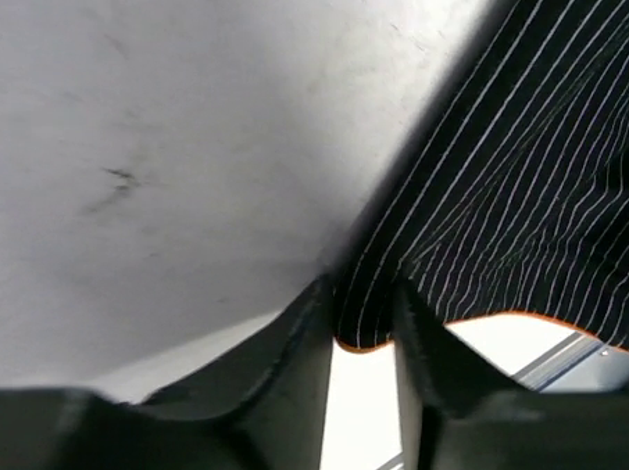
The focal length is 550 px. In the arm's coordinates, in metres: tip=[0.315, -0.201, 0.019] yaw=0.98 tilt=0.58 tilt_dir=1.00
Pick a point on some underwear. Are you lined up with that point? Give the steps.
Underwear: pixel (594, 150)
Where the gripper would land: (364, 288)
Offset right in the picture ≈ 0.078 m
Offset up in the picture ≈ 0.015 m
Picture right, in the arm's axes = (cos(yaw), sin(yaw)) = (cos(0.98), sin(0.98)) = (0.557, 0.830)
Picture up, in the arm's axes = (-sin(yaw), cos(yaw)) = (-0.830, 0.557)
Move = offset right · picture right + offset up · picture up = 0.078 · (0.557, 0.830) + 0.015 · (-0.830, 0.557) = (0.031, 0.073) m
Target = tip + move = (0.315, -0.201) + (0.031, 0.073) = (0.346, -0.128) m
Length of the move = √(0.031² + 0.073²) = 0.079 m
Lined up (within 0.02 m)? 0.079 ≥ 0.02, so no
